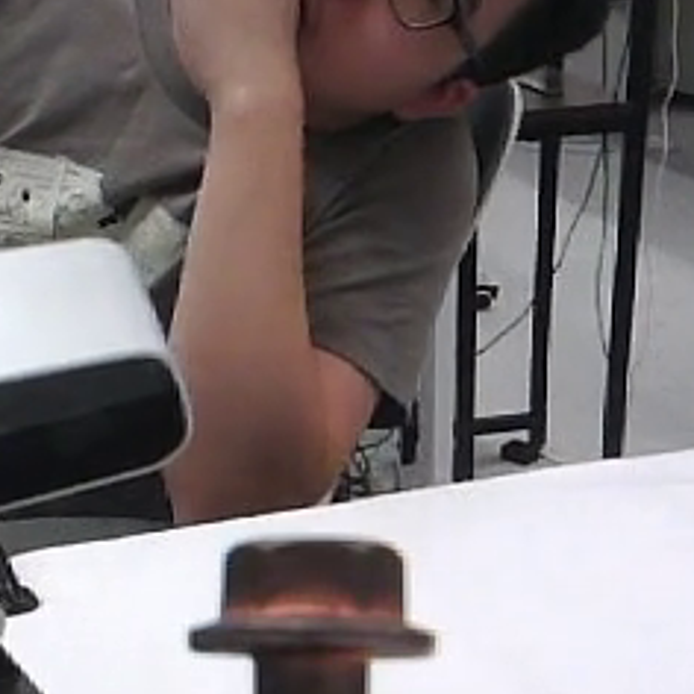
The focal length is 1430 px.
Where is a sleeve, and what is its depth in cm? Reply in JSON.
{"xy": [383, 248], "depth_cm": 85.0}
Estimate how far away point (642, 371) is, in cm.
302.5
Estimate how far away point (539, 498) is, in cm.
74.1
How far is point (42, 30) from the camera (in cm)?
87.2
